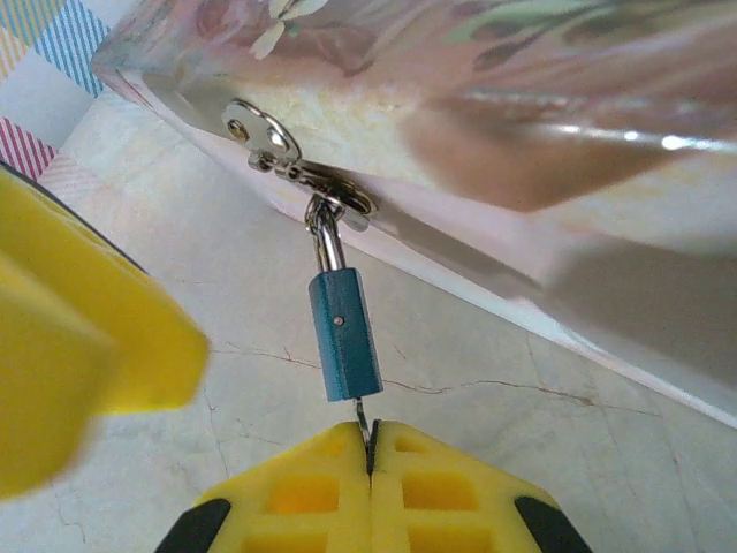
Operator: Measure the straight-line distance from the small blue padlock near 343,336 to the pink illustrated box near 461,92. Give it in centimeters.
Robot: Close to 5.1 cm.
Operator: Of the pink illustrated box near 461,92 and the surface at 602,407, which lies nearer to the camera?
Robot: The nearer one is the pink illustrated box near 461,92.
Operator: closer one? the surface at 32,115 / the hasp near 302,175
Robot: The hasp near 302,175 is the nearer one.
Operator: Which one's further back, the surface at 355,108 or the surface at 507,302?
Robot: The surface at 507,302.
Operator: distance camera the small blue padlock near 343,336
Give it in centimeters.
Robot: 8.5 cm from the camera.
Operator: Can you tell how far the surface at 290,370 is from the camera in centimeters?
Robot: 15.7 cm or so.
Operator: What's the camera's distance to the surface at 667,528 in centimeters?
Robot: That's 8.4 cm.
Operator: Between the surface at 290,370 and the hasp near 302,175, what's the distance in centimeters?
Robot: I'd say 8.9 cm.
